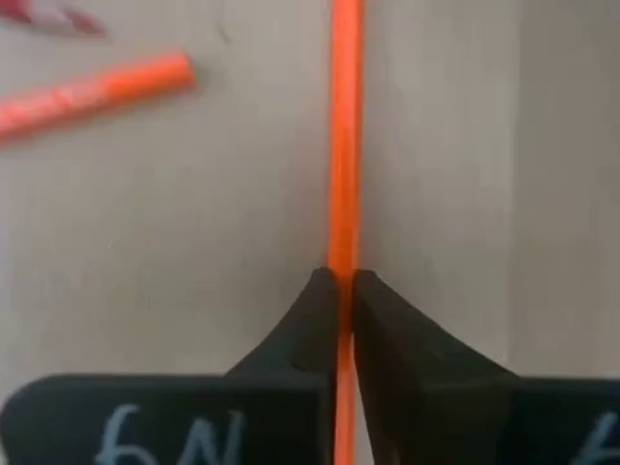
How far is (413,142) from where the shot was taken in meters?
0.102

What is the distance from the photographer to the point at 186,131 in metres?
0.101

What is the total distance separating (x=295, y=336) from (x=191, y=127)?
0.190 ft

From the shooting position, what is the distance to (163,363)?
0.107m

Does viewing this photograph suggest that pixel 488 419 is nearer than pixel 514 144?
Yes

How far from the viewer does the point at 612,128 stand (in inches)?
4.07

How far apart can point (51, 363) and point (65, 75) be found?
0.072m

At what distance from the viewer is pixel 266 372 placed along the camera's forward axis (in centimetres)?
6.0

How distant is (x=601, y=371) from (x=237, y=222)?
0.333ft

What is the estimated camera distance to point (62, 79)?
0.324ft

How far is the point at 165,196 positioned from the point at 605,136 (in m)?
0.108

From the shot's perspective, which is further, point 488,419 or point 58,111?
point 58,111

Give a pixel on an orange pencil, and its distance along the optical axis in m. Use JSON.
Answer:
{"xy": [341, 129], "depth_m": 0.100}

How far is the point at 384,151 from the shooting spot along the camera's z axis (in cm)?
10.3

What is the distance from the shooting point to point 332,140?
0.102 metres

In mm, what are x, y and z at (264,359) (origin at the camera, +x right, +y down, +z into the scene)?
(-7, 19, 64)

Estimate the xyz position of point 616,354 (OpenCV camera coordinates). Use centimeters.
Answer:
(7.9, 3.2, 11.0)
